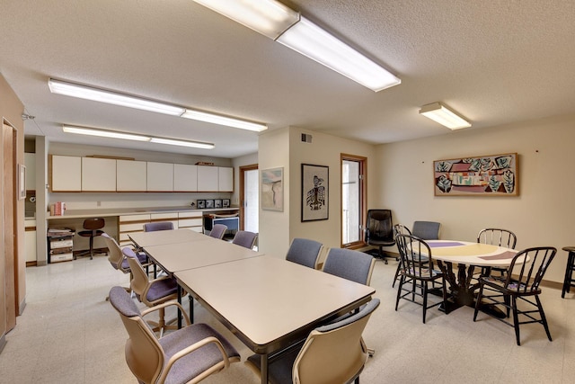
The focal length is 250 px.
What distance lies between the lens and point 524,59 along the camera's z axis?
1.97m

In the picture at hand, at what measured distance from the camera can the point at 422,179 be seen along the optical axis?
487 centimetres

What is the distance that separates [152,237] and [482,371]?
12.7ft

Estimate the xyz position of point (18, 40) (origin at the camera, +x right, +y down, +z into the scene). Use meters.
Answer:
(-1.85, -1.04, 1.71)

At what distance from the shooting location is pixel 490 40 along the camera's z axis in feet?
5.65

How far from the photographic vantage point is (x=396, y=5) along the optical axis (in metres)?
1.43

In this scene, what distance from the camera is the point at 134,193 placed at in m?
6.04

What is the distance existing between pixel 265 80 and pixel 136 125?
2.63m

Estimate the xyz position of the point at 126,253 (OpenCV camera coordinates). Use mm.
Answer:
(-1839, 697, 2852)

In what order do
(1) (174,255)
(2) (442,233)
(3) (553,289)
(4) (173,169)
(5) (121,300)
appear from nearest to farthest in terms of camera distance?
(5) (121,300)
(1) (174,255)
(3) (553,289)
(2) (442,233)
(4) (173,169)

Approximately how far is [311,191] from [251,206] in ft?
10.3

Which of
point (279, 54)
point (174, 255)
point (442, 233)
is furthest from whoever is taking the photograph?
point (442, 233)

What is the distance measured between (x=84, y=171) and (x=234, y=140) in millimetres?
3195

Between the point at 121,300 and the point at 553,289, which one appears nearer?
the point at 121,300

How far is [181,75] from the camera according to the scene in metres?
2.26

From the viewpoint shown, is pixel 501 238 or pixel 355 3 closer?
pixel 355 3

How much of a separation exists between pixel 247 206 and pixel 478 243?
5.26 m

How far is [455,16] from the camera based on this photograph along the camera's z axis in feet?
4.98

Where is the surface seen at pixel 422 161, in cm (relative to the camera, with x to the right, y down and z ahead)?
(262, -59, 485)

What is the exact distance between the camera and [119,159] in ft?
18.5

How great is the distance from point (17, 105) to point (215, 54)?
2.47 meters

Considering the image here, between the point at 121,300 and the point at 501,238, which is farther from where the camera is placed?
the point at 501,238

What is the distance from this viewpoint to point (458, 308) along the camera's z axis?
2.93m
